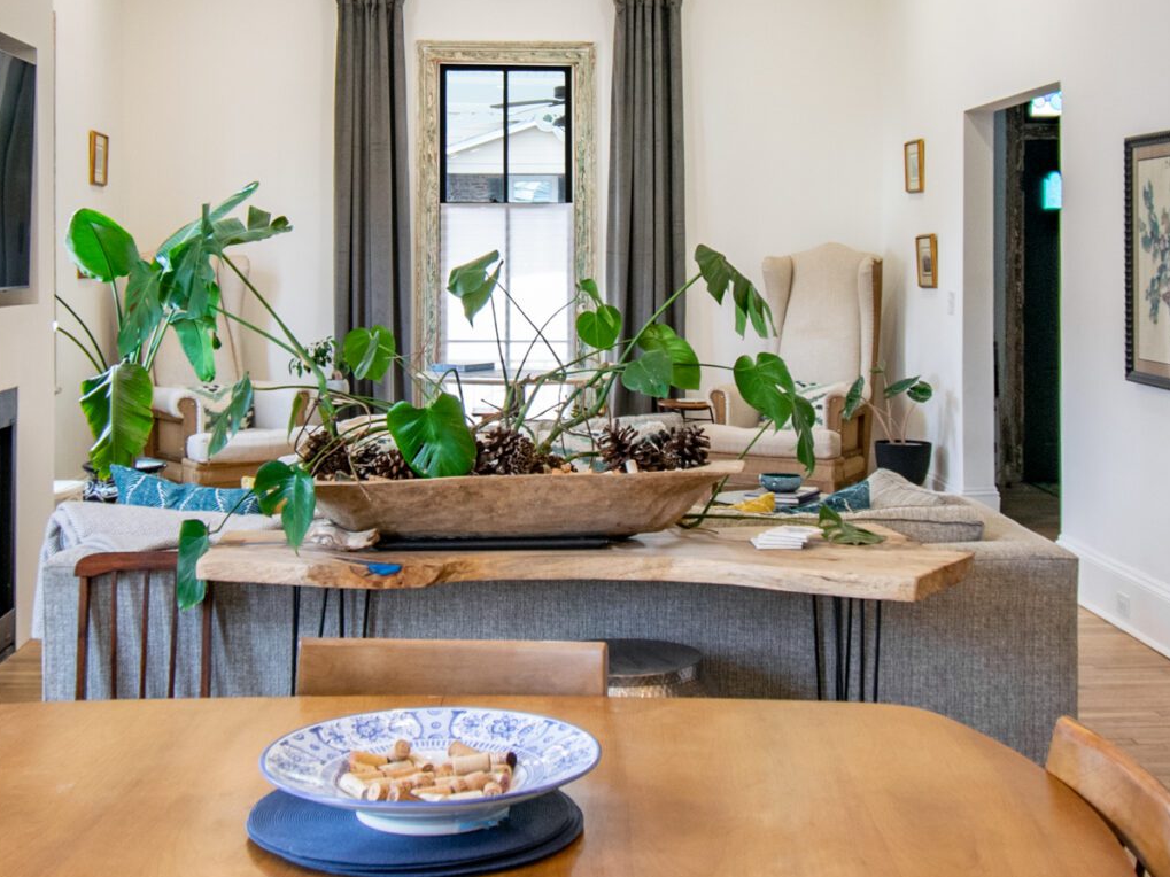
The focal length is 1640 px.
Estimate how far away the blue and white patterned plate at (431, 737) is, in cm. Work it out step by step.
Edge pixels: (261, 760), (598, 760)
Actual size ≈ 35.0 cm
Size in the image = 598 - 261 = 337 px
Depth = focal length * actual size / size in the image = 1640 * 35.0 / 337 = 170.3 cm
